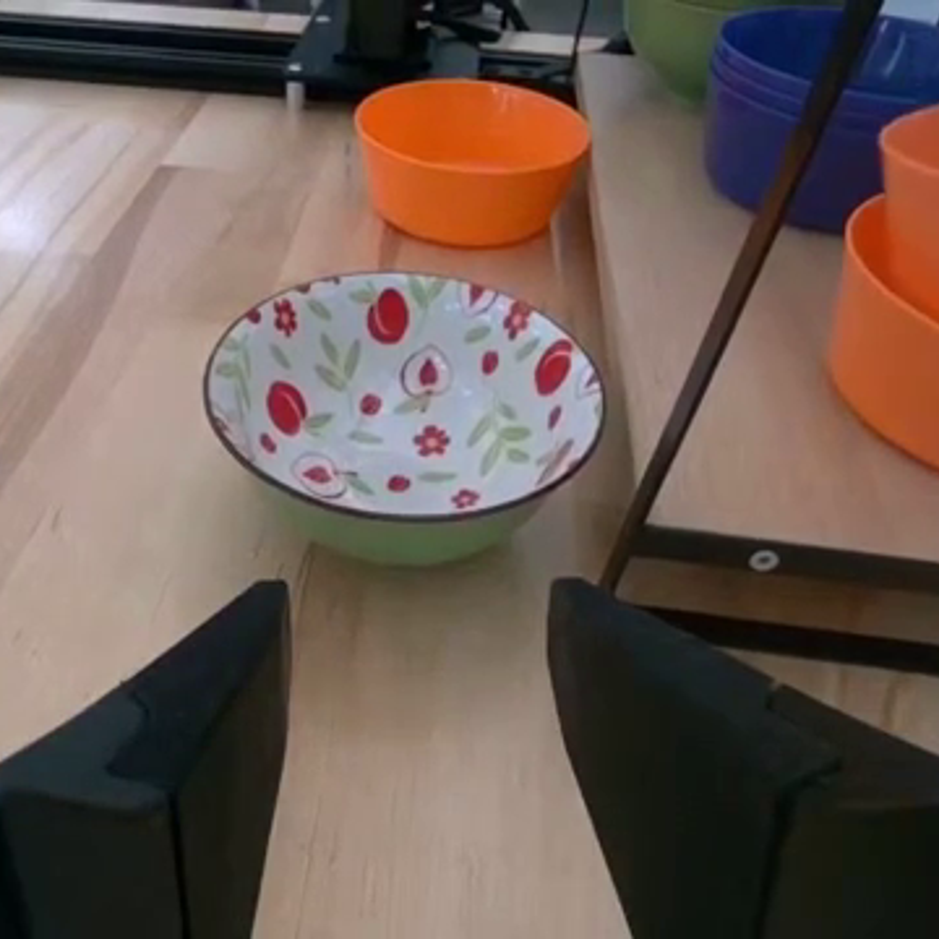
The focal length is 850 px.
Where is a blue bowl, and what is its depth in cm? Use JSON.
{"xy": [929, 66], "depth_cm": 36.4}
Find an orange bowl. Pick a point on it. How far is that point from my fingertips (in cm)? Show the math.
Where the fingertips would meet: at (427, 626), depth ~ 11.0 cm
Orange bowl: at (478, 144), depth ~ 46.9 cm
Forward = object depth - fingertip depth = 46.9 - 11.0 = 35.9 cm
Right of the fingertips ~ 6.2 cm
Down from the fingertips ~ -20.5 cm
Straight-line distance = sqrt(forward**2 + right**2 + down**2) = sqrt(35.9**2 + 6.2**2 + (-20.5)**2) = 41.8 cm
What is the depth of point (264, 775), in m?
0.087
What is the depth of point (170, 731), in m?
0.066
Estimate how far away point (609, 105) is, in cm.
45.7
